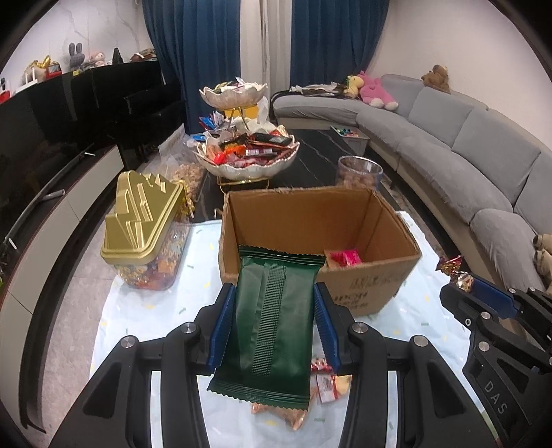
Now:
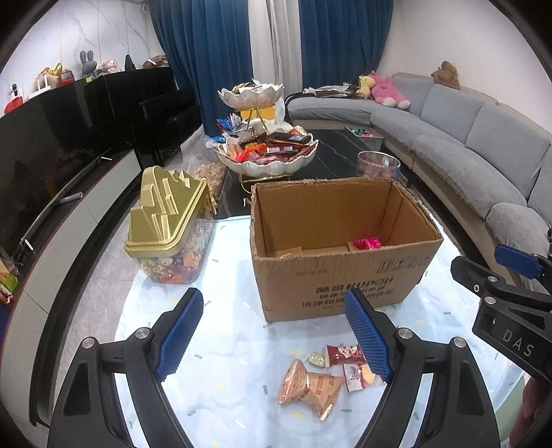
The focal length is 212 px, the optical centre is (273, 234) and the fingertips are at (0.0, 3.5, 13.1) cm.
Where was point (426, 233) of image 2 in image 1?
[404, 247]
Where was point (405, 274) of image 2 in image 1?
[380, 289]
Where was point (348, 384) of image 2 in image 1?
[321, 394]
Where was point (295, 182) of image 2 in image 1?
[270, 190]
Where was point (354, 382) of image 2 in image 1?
[327, 393]
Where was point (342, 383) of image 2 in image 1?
[315, 394]
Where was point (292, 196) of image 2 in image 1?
[266, 205]
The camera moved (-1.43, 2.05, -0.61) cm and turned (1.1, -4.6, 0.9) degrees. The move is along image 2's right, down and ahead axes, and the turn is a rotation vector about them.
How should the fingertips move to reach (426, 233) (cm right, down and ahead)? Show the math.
Match in image 1: (404, 247)
Lens distortion: too large to triangulate
Estimated depth ~ 23.6 cm
Right of the camera ~ 20.9 cm
Down from the camera ~ -0.1 cm
From the fingertips = (right, down, depth) - fingertips = (20.9, -0.1, 23.6) - (0.0, 3.5, 13.1) = (20.9, -3.6, 10.5) cm
Would the fingertips close on that exact spot? no
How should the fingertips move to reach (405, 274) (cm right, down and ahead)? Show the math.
Match in image 1: (380, 289)
Lens distortion: noticeable, but triangulation still works here
Corrected for the turn = (380, 289) rotated by (-1.1, 4.6, -0.9) degrees = (404, 294)
Shift in y = 294 - 274 = 20 px
Pixels from centre = 294 - 234 = 60 px
Depth = (focal length * move down - pixels from centre * move ahead) / shift = (212 * 2.05 - 60 * (-0.61)) / 20 = (434.6 - (-36.6)) / 20 = 471.2 / 20 = 23.6 cm
Right of the camera ~ 17.3 cm
Down from the camera ~ 5.3 cm
From the fingertips = (right, down, depth) - fingertips = (17.3, 5.3, 23.6) - (0.0, 3.5, 13.1) = (17.3, 1.8, 10.5) cm
Would the fingertips close on that exact spot? no
